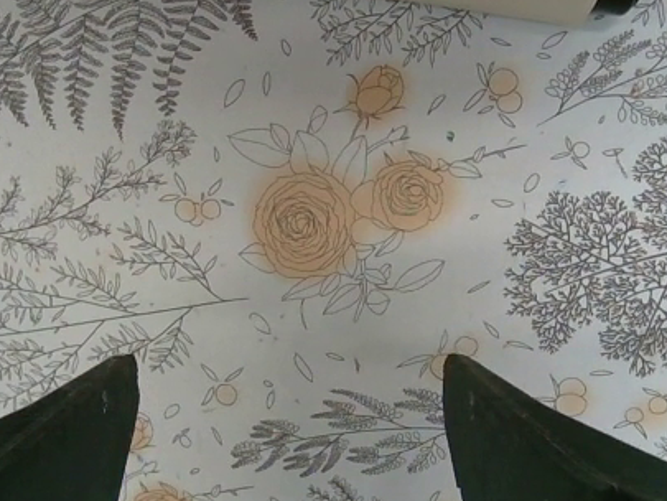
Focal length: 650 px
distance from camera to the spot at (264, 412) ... 26.0 cm.
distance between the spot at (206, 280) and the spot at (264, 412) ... 5.9 cm.
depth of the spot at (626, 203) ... 23.6 cm.
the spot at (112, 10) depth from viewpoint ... 25.7 cm.
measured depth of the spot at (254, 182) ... 25.4 cm.
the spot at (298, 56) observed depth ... 24.9 cm.
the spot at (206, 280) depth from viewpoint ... 26.0 cm.
